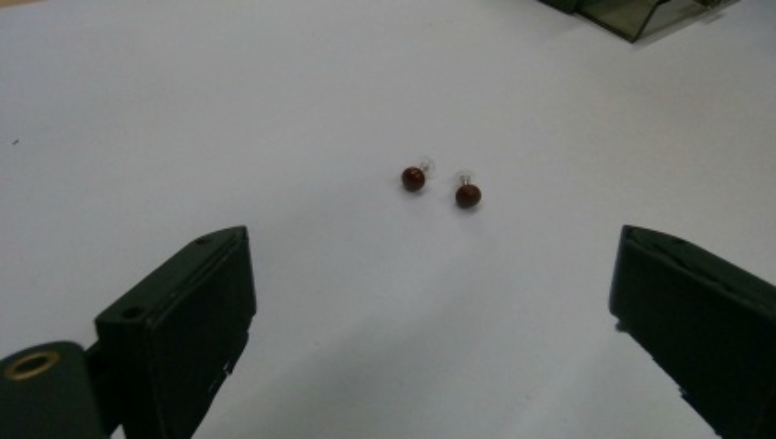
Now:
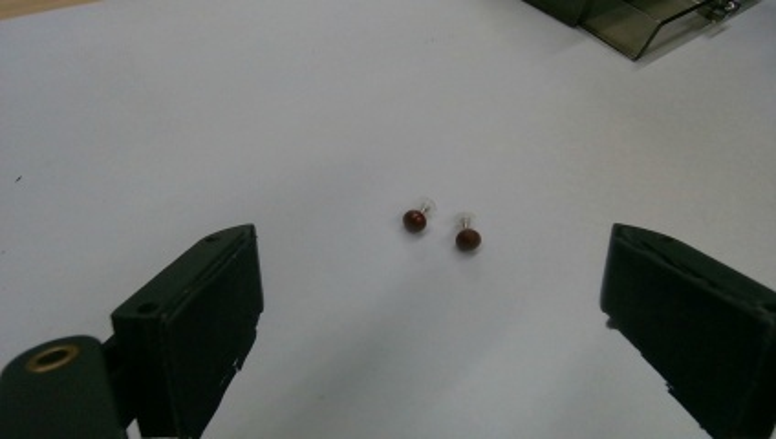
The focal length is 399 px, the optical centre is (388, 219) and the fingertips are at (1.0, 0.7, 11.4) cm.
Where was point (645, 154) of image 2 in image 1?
[646, 125]
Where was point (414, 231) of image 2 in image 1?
[413, 189]
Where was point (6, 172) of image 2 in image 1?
[5, 137]
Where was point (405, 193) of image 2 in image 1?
[404, 155]
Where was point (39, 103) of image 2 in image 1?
[40, 77]
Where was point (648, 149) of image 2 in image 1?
[650, 120]
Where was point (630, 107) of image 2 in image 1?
[630, 83]
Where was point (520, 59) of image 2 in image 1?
[518, 41]
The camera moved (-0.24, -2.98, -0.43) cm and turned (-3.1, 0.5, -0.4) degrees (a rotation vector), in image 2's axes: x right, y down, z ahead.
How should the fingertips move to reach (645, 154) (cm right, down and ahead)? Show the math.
Same point in image 1: (646, 125)
Lens distortion: small
Corrected for the turn = (646, 125) rotated by (3.1, -0.5, 0.4) degrees = (645, 104)
Shift in y = 104 - 154 = -50 px
Pixels from centre = 104 - 219 = -115 px
Depth = (focal length × move down - pixels from centre × move ahead) / shift = (399 × (-2.98) - (-115) × (-0.43)) / (-50) = (-1189.02 - 49.45) / (-50) = -1238.47 / (-50) = 24.8 cm
Right of the camera = (x - centre x) × depth / focal length = (645 - 388) × 24.8 / 399 = 16.0 cm
Down from the camera = (y - centre y) × depth / focal length = (154 - 219) × 24.8 / 399 = -4.0 cm
Offset = (right, down, depth) - fingertips = (16.0, -4.0, 24.8) - (1.0, 0.7, 11.4) = (15.0, -4.7, 13.4) cm
Between the fingers? no
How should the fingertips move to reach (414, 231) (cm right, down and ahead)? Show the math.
Same point in image 1: (413, 189)
Lens distortion: small
Corrected for the turn = (413, 189) rotated by (3.1, -0.5, 0.4) degrees = (410, 167)
Shift in y = 167 - 231 = -64 px
Pixels from centre = 167 - 219 = -52 px
Depth = (focal length × move down - pixels from centre × move ahead) / shift = (399 × (-2.98) - (-52) × (-0.43)) / (-64) = (-1189.02 - 22.36) / (-64) = -1211.38 / (-64) = 18.9 cm
Right of the camera = (x - centre x) × depth / focal length = (414 - 388) × 18.9 / 399 = 1.2 cm
Down from the camera = (y - centre y) × depth / focal length = (231 - 219) × 18.9 / 399 = 0.6 cm
Offset = (right, down, depth) - fingertips = (1.2, 0.6, 18.9) - (1.0, 0.7, 11.4) = (0.2, -0.1, 7.5) cm
Between the fingers? no
